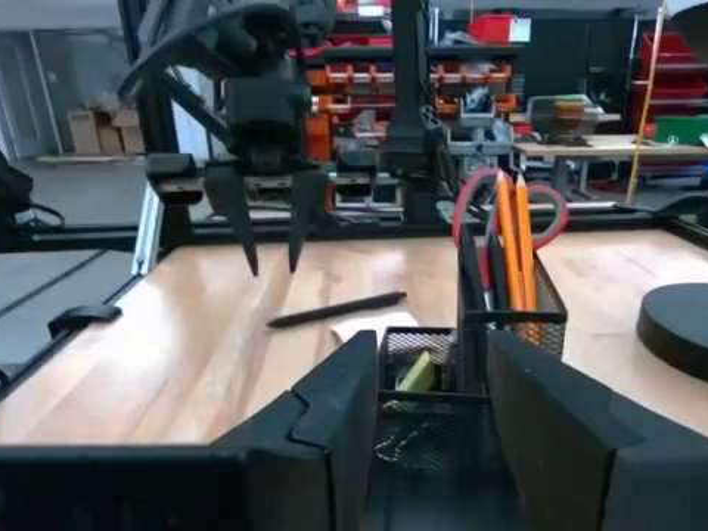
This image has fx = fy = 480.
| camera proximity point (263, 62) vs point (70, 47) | point (263, 62) |
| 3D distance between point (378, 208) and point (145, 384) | 0.47 m |
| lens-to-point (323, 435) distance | 0.06 m |
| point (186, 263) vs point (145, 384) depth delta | 0.26 m |
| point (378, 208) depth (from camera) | 0.76 m |
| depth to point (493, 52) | 2.05 m |
